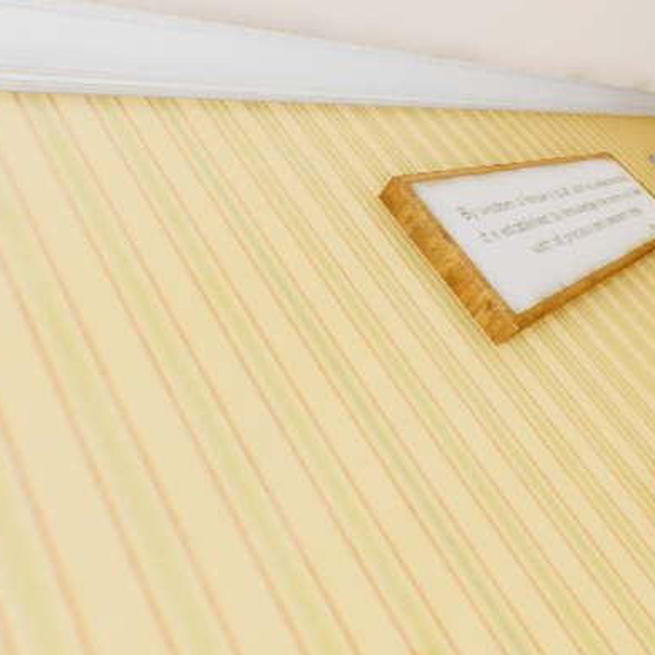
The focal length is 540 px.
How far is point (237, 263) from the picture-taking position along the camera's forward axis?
124 centimetres

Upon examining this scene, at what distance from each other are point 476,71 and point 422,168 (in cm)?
105

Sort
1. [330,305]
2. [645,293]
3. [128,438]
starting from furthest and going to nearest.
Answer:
[645,293] → [330,305] → [128,438]

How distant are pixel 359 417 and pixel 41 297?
653 millimetres

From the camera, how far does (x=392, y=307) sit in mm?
1411

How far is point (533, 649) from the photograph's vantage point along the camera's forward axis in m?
1.06

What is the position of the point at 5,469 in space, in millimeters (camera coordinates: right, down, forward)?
(-456, 194, 822)

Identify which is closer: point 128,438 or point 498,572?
point 128,438

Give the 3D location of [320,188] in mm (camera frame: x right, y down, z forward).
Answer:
(-18, -422, 1557)

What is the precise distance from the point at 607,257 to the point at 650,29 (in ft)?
8.91

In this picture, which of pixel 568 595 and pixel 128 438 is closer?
pixel 128 438

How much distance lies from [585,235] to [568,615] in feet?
4.64

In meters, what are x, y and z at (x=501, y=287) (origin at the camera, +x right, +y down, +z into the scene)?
(0.51, -0.13, 1.54)

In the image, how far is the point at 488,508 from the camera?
3.92 ft

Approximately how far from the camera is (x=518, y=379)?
1.49m

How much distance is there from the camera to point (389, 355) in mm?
1307

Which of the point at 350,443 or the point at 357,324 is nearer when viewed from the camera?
the point at 350,443

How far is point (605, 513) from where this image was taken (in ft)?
4.45

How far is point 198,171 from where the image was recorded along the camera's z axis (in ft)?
4.43

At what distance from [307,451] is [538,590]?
0.55 m

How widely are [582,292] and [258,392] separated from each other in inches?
51.8

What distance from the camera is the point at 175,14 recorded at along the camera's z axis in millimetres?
1492

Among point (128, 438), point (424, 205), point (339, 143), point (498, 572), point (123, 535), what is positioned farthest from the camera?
point (339, 143)
